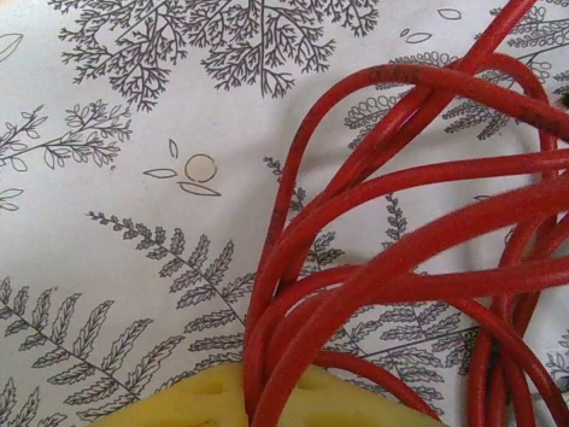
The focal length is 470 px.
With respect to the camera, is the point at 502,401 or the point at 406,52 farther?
the point at 406,52

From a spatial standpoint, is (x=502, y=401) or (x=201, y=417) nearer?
(x=201, y=417)

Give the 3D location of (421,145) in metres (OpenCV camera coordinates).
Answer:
(0.031, -0.016, 0.109)

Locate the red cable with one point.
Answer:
(405, 238)

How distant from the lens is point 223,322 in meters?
0.10

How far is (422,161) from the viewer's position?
0.355ft

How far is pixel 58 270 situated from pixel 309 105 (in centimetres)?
7.0

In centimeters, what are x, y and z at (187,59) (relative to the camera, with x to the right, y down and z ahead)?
(-2.4, -3.9, 11.7)

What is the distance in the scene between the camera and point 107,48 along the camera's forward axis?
118 millimetres

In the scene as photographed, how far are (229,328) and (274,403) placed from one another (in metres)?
0.04

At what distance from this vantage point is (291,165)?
0.11 m

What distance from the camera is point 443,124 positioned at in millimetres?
110

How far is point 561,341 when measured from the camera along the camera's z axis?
0.10m

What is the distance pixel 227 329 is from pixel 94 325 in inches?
1.17

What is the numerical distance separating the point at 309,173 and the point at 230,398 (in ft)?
0.17

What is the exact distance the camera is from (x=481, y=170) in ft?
0.27

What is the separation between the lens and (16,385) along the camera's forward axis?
0.10 m
